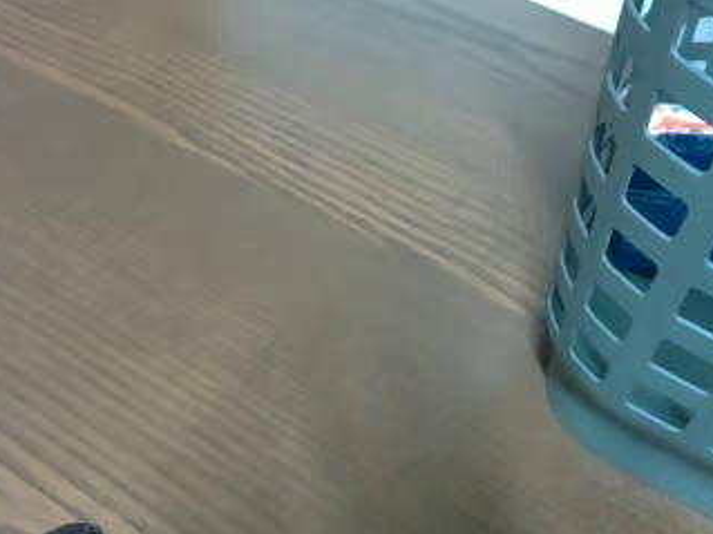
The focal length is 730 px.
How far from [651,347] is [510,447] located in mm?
75

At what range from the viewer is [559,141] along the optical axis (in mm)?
439

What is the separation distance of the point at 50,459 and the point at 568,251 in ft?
0.621

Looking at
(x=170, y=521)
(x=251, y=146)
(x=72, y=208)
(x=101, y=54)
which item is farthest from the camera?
(x=101, y=54)

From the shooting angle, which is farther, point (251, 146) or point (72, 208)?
point (251, 146)

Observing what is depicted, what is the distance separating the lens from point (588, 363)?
0.253 metres

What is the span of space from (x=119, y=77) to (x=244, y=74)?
0.067 m

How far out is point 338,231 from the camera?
0.351 m

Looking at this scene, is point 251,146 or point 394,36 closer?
point 251,146

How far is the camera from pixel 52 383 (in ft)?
0.888

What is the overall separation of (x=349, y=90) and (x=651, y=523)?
0.985 ft

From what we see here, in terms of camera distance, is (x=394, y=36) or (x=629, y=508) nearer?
(x=629, y=508)

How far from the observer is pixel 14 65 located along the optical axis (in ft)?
1.363

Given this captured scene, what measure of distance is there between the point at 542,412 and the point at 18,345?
199mm

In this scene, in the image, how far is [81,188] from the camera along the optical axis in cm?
35.0

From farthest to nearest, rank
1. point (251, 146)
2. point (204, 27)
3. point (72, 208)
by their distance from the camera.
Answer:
point (204, 27) > point (251, 146) > point (72, 208)

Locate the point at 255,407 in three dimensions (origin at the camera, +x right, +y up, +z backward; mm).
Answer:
(-36, -52, -272)

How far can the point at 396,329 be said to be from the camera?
0.309 meters

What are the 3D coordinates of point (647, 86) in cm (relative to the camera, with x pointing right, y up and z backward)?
(7.3, 4.5, -17.6)

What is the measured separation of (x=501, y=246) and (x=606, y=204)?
0.499ft

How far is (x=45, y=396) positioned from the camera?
26.6 cm

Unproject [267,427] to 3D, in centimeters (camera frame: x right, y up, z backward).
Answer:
(-3.1, -5.8, -26.6)

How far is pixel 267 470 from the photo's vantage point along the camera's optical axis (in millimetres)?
254
